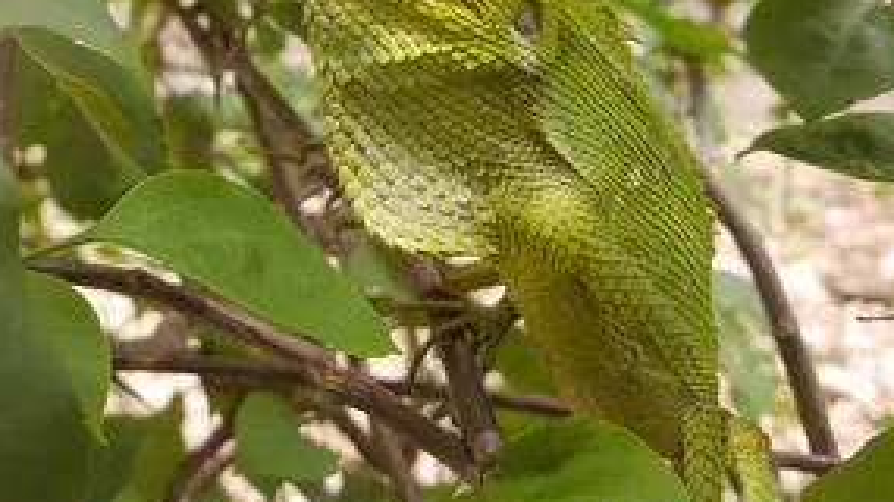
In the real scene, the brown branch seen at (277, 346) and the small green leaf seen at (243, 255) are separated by 4 cm, point to point.
